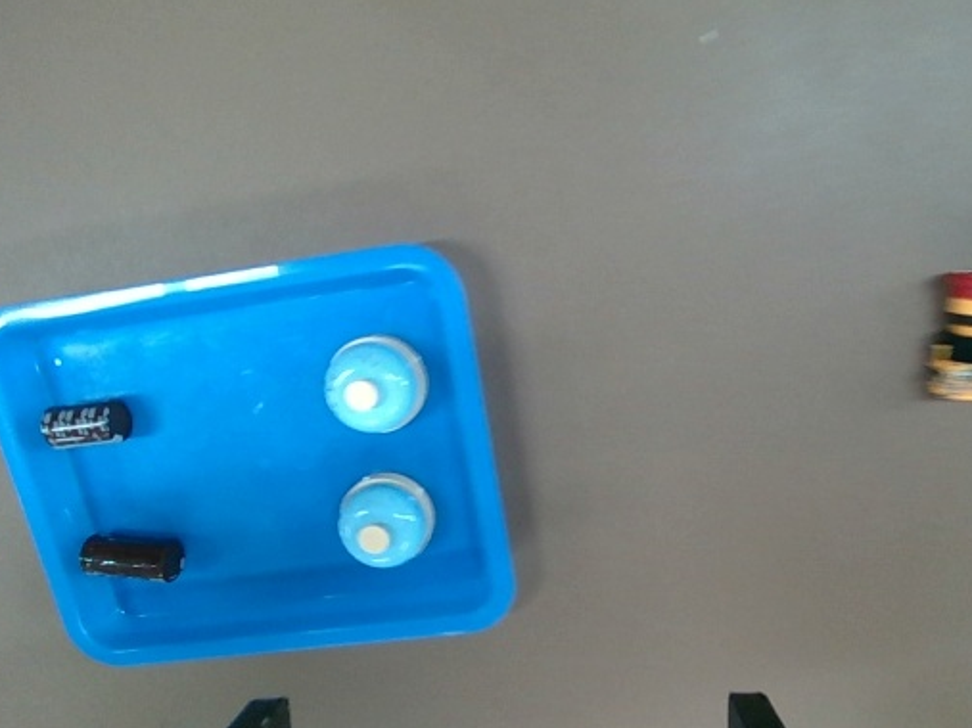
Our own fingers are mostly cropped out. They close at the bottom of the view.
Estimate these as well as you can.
Should the hand be moved left or right to match up with the tray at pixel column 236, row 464? -> Left
How far must I push the gripper forward so the fingertips line up with the tray, in centimetres? -> About 36.3 cm
